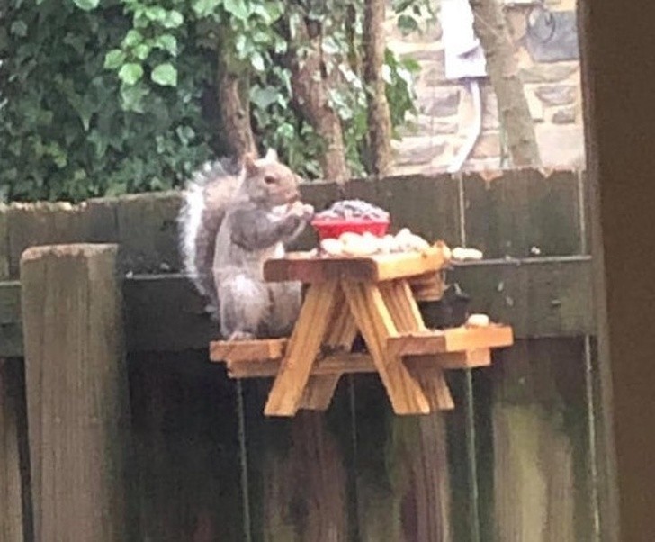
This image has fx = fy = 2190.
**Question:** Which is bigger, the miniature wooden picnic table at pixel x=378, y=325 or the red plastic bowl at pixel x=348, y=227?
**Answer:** the miniature wooden picnic table

